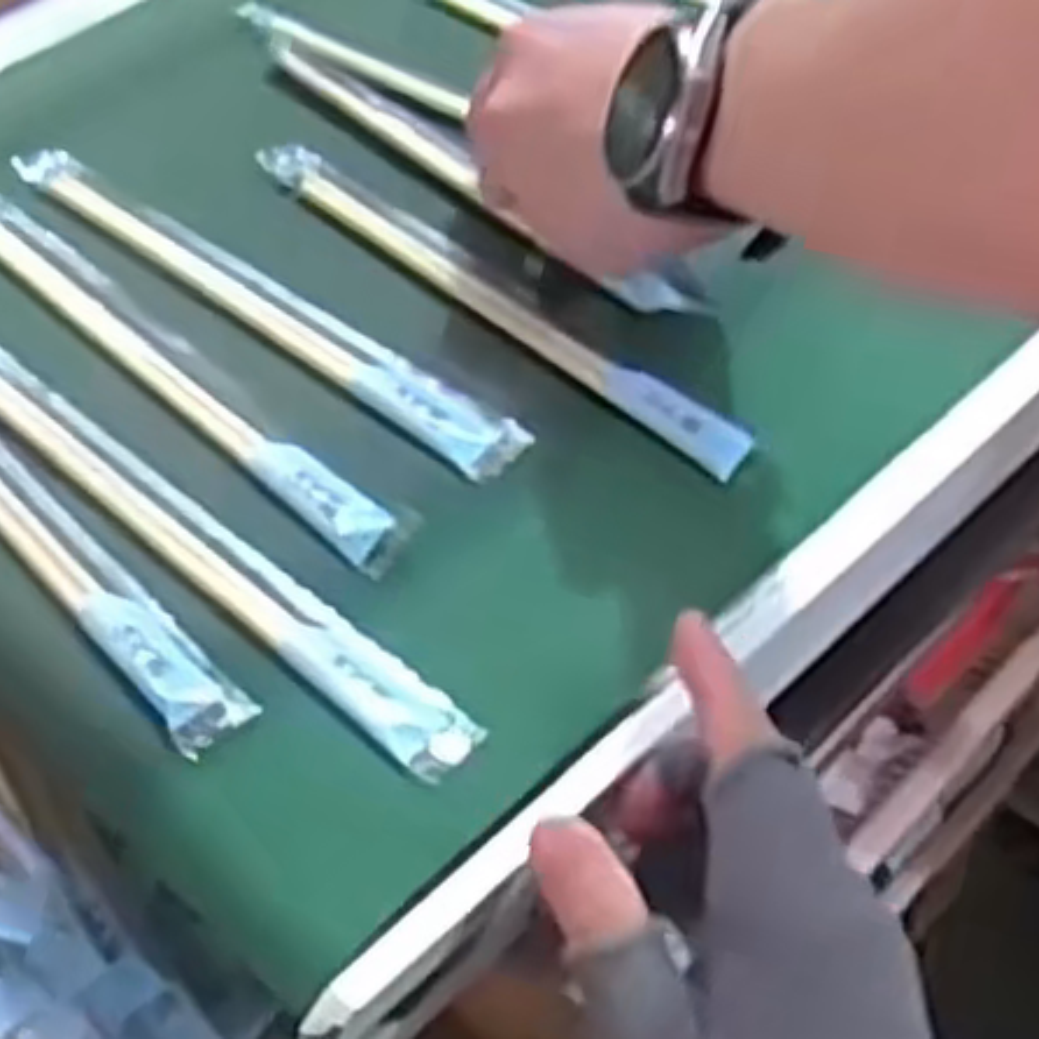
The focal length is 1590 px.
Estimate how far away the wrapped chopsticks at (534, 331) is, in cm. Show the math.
Opposite edges: (271, 147), (744, 463)
True size ≈ 19.8 cm
Size in pixels = √((744 − 271)² + (463 − 147)²) = 569 px
Distance = focal length × true size / size in pixels = 1590 × 19.8 / 569 = 55.3 cm
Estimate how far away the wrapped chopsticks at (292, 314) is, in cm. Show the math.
Opposite edges: (10, 163), (513, 463)
True size ≈ 20.3 cm
Size in pixels = √((513 − 10)² + (463 − 163)²) = 586 px
Distance = focal length × true size / size in pixels = 1590 × 20.3 / 586 = 55.1 cm
